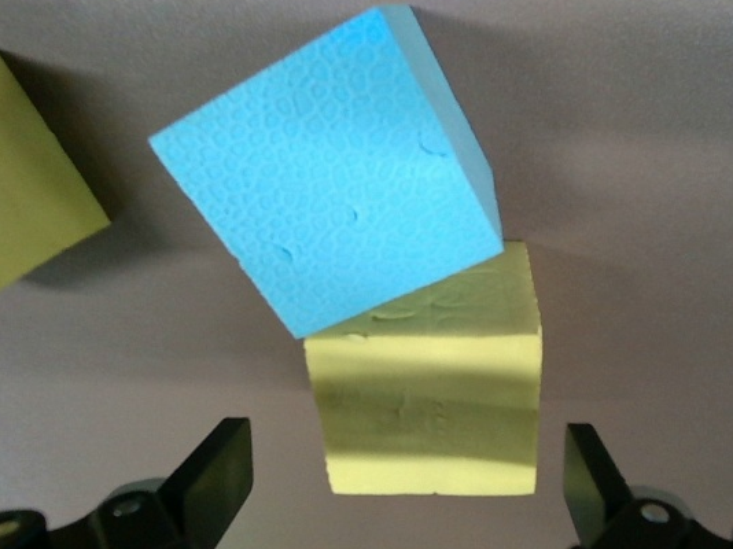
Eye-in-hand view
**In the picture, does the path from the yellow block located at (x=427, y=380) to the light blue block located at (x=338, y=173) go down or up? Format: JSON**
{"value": "up"}

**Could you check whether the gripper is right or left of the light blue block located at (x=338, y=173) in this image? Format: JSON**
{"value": "right"}

